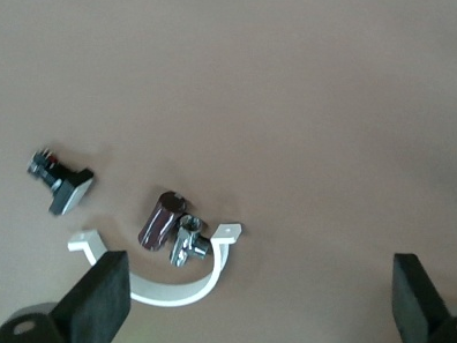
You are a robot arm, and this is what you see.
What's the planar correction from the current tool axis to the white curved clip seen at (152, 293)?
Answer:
5.7 inches to the left, 7.0 inches down.
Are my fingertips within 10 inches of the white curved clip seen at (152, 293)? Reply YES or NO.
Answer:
NO.
